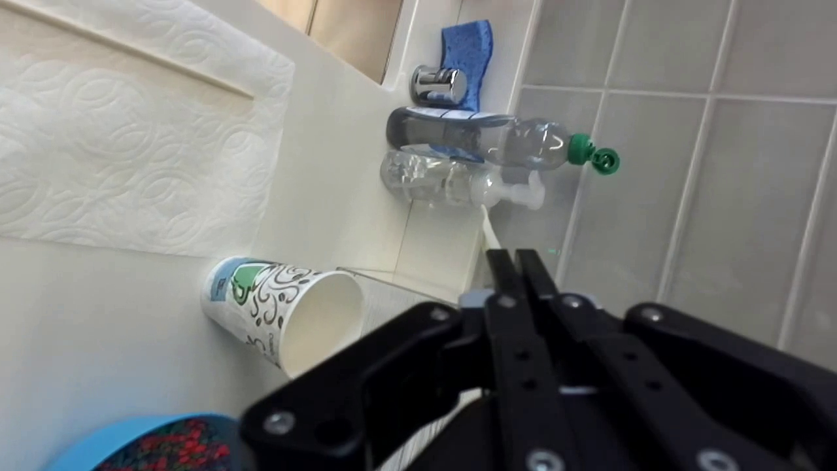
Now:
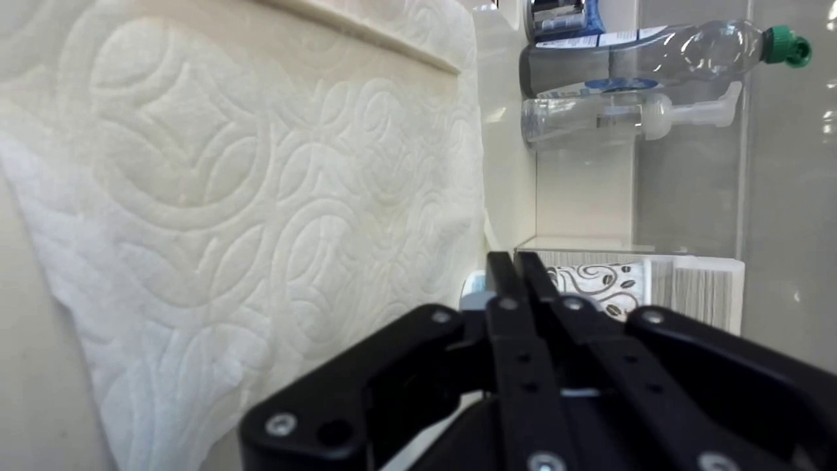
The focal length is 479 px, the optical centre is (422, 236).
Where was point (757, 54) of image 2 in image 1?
[563, 154]
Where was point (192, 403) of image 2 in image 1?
out of view
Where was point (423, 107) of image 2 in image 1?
[179, 106]
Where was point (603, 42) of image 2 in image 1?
[446, 115]
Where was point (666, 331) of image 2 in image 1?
on the gripper
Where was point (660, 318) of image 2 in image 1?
on the gripper
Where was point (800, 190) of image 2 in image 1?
[603, 286]
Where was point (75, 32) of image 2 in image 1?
out of view
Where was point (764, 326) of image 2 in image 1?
hidden
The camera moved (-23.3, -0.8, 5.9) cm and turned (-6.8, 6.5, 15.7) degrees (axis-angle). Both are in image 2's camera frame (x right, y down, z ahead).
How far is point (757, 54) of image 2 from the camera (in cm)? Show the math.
In image 1: (563, 154)
Lens distortion: small
Corrected for the turn = (563, 154) rotated by (6.8, -6.5, -15.7) degrees = (475, 69)
Parallax in x = 475 - 757 = -282 px
Pixels from centre = 475 - 422 = 53 px
Depth = (focal length × move right - pixels from centre × move ahead) / parallax = (479 × (-23.3) - 53 × 5.9) / (-282) = (-11160.7 - 312.7) / (-282) = -11473.4 / (-282) = 40.7 cm
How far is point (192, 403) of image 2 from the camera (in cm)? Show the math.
In image 1: out of view, so can't triangulate
Depth ≈ 12.0 cm
